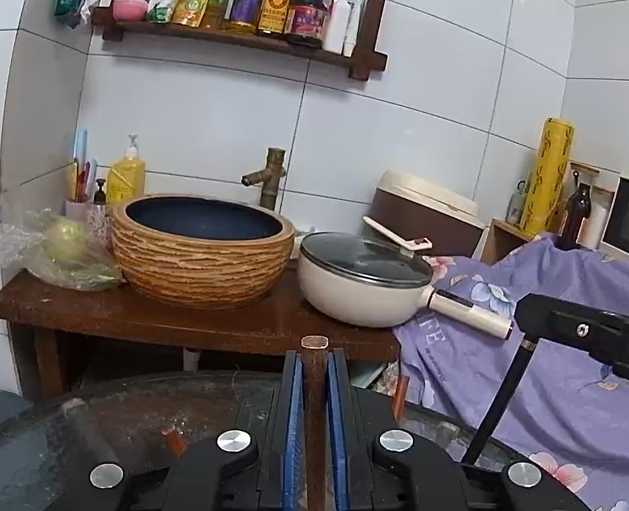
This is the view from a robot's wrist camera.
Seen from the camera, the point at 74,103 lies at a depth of 88.9 cm.
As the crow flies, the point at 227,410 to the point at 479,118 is 111.1 cm.
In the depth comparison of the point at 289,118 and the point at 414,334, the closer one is the point at 414,334.
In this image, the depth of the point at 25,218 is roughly 64.3 cm.
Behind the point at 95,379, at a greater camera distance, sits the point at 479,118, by 29.6 cm.
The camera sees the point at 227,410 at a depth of 51.5 cm.
